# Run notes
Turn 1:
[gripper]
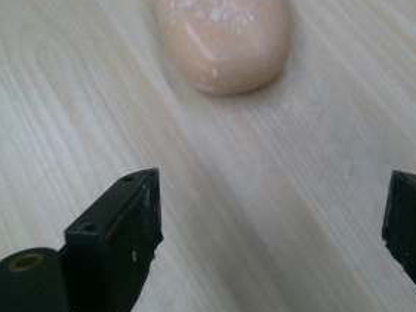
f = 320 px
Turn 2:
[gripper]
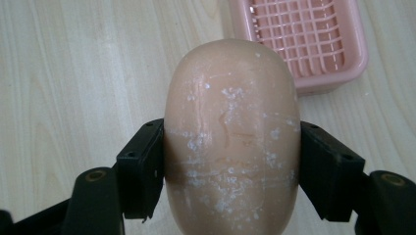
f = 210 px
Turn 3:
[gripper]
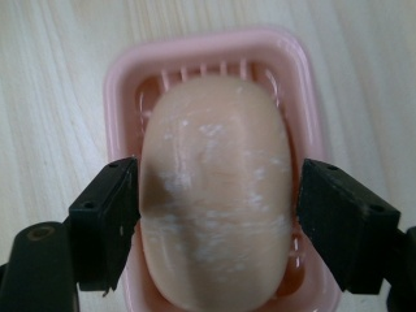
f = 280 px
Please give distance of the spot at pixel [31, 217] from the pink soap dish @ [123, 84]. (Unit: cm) The spot at pixel [31, 217] and the pink soap dish @ [123, 84] are 9.1 cm apart.
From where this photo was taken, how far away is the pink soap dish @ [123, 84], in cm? The camera sees the pink soap dish @ [123, 84] at a depth of 11.3 cm.
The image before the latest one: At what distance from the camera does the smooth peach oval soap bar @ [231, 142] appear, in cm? Along the camera's viewing axis, the smooth peach oval soap bar @ [231, 142] is 7.4 cm out.
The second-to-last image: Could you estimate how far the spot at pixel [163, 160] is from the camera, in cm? Along the camera's viewing axis, the spot at pixel [163, 160] is 8.6 cm out.
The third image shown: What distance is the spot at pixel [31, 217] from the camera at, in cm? The spot at pixel [31, 217] appears at a camera distance of 14.3 cm.
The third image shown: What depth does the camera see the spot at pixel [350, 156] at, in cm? The distance from the camera to the spot at pixel [350, 156] is 14.4 cm.
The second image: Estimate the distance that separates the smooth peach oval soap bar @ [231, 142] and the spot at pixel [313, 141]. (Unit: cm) The distance separating the smooth peach oval soap bar @ [231, 142] and the spot at pixel [313, 141] is roughly 3.1 cm.
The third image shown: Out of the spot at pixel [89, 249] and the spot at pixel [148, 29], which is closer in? Looking at the spot at pixel [89, 249] and the spot at pixel [148, 29], what sits nearer the lens is the spot at pixel [89, 249].
